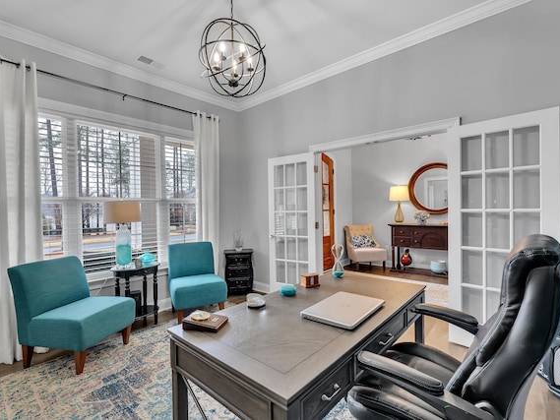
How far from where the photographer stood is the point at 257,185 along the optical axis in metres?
4.47

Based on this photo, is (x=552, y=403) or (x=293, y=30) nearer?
(x=552, y=403)

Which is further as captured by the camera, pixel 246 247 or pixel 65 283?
pixel 246 247

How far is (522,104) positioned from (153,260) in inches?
153

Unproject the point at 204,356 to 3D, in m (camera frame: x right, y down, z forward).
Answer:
(-0.31, 0.59, 1.15)

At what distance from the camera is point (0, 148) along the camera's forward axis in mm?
2476

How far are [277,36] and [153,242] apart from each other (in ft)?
9.14

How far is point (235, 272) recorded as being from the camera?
419 cm

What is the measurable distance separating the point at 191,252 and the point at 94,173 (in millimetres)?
1381

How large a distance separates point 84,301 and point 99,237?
0.84 meters

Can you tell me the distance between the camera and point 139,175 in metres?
3.51

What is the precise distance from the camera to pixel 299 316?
4.82 feet

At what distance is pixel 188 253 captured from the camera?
354 cm

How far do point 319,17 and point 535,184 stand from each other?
2319mm

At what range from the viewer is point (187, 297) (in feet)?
10.1

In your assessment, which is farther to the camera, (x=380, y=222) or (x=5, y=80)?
(x=380, y=222)

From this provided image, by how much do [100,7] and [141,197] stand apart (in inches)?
75.5

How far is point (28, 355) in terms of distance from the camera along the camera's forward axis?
2.38 metres

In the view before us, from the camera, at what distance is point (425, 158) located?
584cm

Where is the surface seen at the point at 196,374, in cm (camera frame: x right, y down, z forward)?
(-35, 70, 121)

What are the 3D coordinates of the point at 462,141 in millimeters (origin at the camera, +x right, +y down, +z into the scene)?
(1683, -636, 2630)

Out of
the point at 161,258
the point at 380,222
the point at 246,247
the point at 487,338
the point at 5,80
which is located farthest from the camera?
the point at 380,222

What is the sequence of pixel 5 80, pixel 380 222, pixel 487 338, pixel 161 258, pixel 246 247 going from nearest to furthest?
pixel 487 338 → pixel 5 80 → pixel 161 258 → pixel 246 247 → pixel 380 222
